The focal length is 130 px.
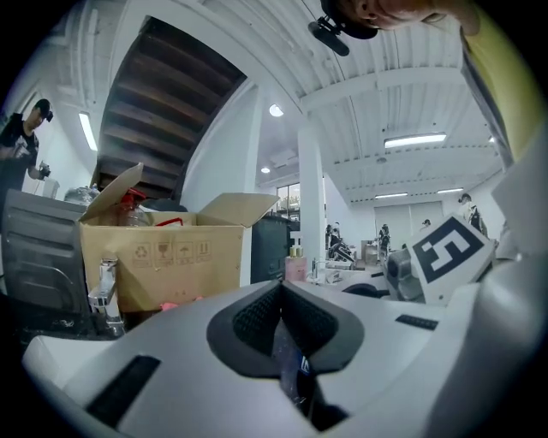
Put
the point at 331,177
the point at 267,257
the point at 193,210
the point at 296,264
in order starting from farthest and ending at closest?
the point at 331,177 > the point at 193,210 > the point at 267,257 > the point at 296,264

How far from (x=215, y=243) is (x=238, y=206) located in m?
0.316

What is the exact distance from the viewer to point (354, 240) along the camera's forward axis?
5.070 meters

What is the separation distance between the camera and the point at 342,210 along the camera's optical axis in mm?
5475

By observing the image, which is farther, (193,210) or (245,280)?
(193,210)

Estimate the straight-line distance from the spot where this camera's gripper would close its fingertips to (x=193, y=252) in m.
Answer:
0.351

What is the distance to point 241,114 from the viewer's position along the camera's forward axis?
1079 millimetres

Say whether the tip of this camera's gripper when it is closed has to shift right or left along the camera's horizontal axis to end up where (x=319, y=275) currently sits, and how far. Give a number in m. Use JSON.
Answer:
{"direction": "right", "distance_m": 0.373}

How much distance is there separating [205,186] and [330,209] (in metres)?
5.663

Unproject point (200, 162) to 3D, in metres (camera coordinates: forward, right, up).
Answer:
(1.523, -1.004, 0.752)

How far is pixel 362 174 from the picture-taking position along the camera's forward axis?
311.0cm

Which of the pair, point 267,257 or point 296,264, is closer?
point 296,264

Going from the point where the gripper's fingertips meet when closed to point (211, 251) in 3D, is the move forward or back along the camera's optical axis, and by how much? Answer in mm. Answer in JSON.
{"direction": "forward", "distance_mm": 283}

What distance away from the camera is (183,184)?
1937 mm

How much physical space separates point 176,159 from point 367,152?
345.0 centimetres

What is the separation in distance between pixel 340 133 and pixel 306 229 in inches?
73.45

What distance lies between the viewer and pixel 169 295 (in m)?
0.288

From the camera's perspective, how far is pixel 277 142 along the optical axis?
12.352 feet

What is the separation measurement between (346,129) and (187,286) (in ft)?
8.854

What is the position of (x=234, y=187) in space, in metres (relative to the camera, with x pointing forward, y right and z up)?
(0.902, -0.300, 0.225)

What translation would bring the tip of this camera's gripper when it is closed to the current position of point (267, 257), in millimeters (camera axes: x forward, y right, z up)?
(980, -76, -280)

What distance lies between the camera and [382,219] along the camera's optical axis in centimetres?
455.1

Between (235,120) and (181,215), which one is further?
(235,120)

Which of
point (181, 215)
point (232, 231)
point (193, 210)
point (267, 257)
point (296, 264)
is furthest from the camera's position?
point (193, 210)

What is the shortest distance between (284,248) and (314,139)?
146.5 centimetres

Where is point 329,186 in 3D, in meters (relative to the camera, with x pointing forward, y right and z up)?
(5.793, 2.555, 1.555)

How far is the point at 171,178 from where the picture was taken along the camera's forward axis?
159.6 cm
